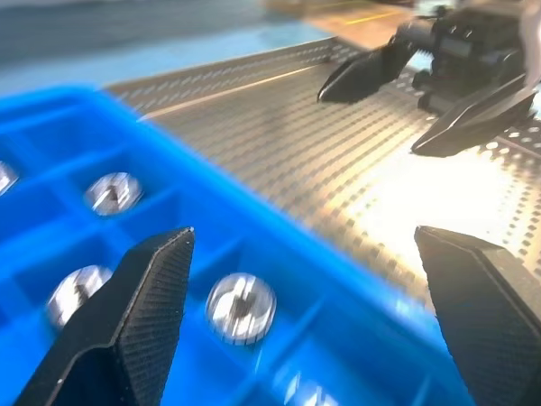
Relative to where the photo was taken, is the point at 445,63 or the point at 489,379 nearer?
the point at 489,379

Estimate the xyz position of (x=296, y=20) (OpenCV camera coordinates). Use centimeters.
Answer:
(5.2, -37.0, 71.7)

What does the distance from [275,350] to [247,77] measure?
362 mm

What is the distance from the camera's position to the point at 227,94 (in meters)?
0.423

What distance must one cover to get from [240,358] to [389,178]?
249mm

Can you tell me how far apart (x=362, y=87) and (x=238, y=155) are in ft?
0.453

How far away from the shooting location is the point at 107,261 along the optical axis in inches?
7.57

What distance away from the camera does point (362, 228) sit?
0.282 m

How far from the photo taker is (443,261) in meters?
0.089

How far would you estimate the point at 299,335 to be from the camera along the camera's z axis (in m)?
0.168

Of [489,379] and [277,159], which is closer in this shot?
[489,379]

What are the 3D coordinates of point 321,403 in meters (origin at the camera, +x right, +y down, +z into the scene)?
(0.023, 0.093, 0.160)

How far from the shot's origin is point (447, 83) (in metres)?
0.219

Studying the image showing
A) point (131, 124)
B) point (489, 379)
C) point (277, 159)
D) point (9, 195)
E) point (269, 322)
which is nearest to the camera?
point (489, 379)

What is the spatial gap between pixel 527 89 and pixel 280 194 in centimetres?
17.7

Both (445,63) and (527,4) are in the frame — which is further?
(445,63)

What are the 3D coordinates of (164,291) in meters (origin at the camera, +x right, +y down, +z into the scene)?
(-0.024, 0.020, 0.079)

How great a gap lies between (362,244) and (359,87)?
11.4 centimetres

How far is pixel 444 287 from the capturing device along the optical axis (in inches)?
3.42

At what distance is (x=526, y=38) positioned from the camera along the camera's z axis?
0.182 m

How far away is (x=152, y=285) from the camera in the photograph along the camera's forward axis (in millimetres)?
73

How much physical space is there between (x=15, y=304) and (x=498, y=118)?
251mm

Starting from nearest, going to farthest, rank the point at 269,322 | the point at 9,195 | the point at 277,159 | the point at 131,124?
1. the point at 269,322
2. the point at 9,195
3. the point at 131,124
4. the point at 277,159
